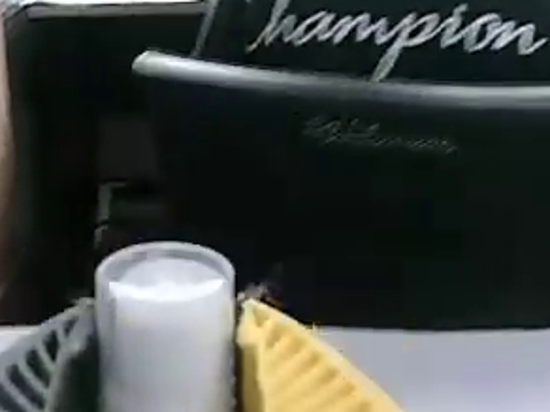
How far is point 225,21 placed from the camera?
0.868m

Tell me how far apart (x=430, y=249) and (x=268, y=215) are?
0.134m

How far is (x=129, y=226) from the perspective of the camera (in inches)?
70.72

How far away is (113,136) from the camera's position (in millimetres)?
1702

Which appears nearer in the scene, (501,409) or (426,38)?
(501,409)

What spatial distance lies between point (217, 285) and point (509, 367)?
20.14 inches

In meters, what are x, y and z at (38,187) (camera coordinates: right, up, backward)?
(-0.450, 0.034, -1.586)

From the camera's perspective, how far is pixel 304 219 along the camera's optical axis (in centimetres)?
68.7

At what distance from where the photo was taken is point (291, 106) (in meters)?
0.586

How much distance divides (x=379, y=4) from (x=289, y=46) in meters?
0.097

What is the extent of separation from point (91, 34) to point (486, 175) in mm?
1076

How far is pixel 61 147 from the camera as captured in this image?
66.05 inches

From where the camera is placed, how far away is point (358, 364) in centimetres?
59.3

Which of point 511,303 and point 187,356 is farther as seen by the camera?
point 511,303

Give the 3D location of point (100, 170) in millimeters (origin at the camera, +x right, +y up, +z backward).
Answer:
(-361, 73, -1735)

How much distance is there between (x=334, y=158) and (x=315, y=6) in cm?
25.0

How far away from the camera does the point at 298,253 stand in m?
0.712

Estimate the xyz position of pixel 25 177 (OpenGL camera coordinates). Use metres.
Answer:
(-0.454, 0.050, -1.513)

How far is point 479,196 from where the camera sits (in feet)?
2.220

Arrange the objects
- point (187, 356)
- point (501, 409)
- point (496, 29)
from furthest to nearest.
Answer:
point (496, 29), point (501, 409), point (187, 356)

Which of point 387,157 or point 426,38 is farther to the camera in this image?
point 426,38

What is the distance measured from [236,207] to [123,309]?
1.863 ft

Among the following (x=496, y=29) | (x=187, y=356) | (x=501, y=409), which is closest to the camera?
(x=187, y=356)
